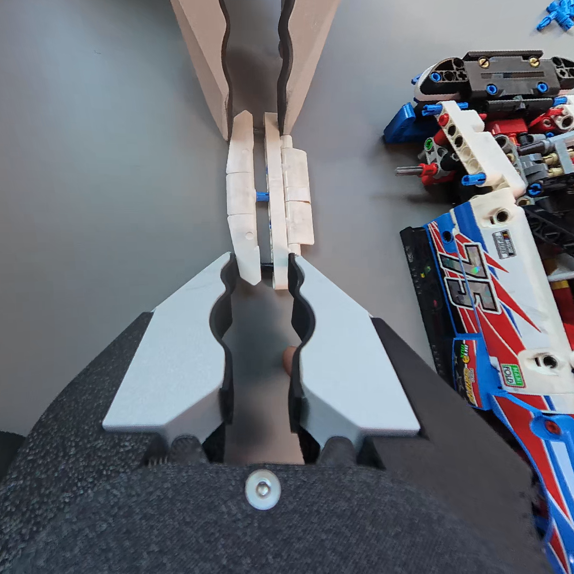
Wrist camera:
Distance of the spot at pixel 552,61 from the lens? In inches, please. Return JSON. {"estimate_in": 7.0}
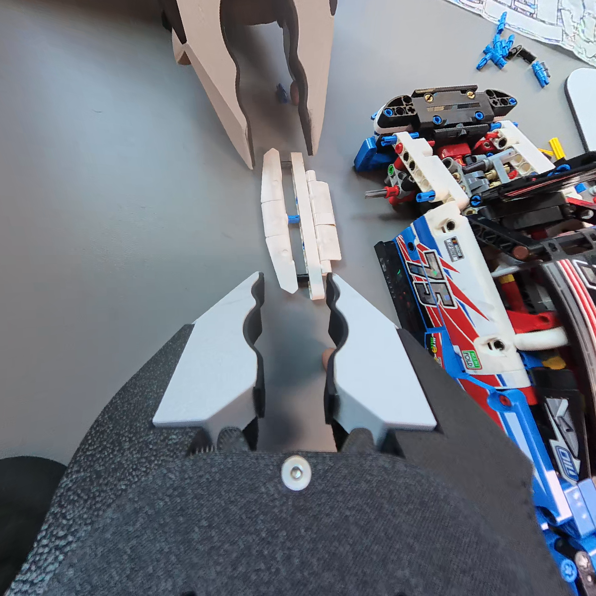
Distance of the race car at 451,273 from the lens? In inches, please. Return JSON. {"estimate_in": 5.2}
